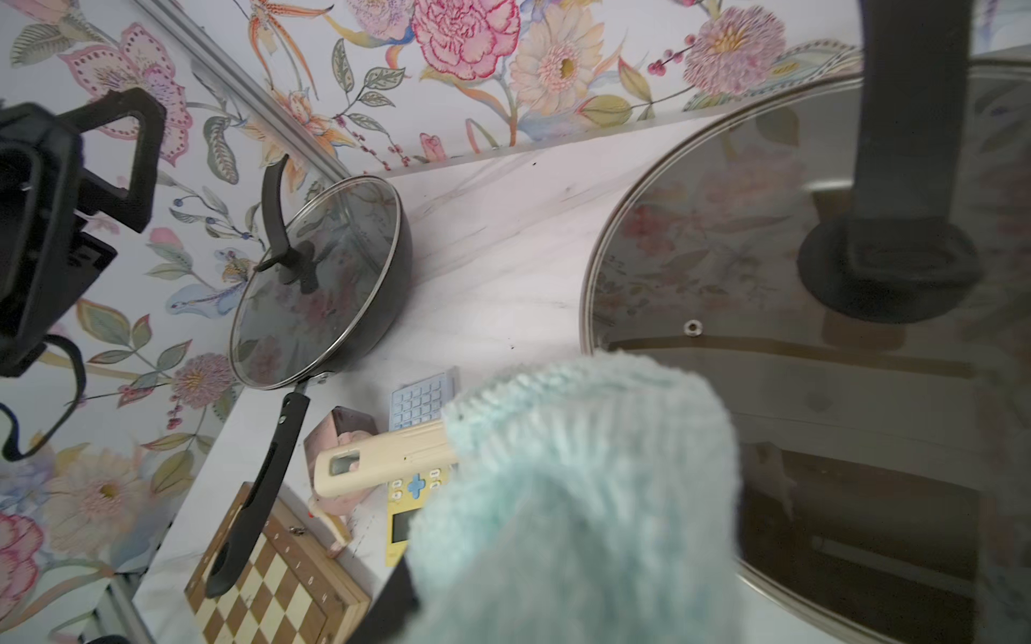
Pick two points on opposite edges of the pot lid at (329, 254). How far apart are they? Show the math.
Physical span ≈ 30.2 cm
Opposite edges: (258, 388), (371, 177)
Span in the image = √((371 - 258)² + (388 - 177)²) = 239 px
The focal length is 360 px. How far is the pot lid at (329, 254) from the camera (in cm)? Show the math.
Distance = focal length · physical span / span in the image = 360 · 30.2 / 239 = 45.5 cm
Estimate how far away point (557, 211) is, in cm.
44.3
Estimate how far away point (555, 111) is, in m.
0.505
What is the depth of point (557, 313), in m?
0.380
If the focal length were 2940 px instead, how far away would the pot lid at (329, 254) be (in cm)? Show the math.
Distance = focal length · physical span / span in the image = 2940 · 30.2 / 239 = 371.5 cm
